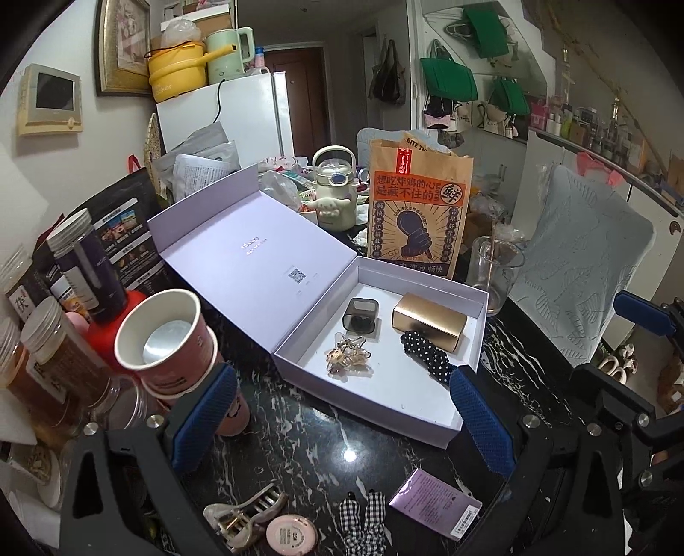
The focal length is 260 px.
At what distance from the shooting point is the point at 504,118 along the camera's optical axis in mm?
1678

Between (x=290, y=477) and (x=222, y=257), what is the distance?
0.296 m

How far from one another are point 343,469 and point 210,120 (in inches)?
42.06

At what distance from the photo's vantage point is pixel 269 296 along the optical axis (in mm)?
332

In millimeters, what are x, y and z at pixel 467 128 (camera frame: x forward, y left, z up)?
(1743, -1082, 1375)

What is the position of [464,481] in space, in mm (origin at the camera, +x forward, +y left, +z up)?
(208, -136, -211)

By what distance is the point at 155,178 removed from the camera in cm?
47.8

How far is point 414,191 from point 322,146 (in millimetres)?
3858

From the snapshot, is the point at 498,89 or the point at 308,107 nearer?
the point at 498,89

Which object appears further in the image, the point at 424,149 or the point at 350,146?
the point at 350,146

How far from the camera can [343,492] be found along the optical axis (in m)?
0.216

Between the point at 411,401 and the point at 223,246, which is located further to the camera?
the point at 223,246

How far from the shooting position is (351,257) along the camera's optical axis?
1.391ft

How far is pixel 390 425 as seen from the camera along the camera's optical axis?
0.861 feet

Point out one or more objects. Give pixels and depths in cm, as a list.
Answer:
- box [428,428]: 22.8 cm

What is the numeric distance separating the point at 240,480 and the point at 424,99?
7.230ft

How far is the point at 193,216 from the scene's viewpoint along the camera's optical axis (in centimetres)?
34.0

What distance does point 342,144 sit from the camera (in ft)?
10.710
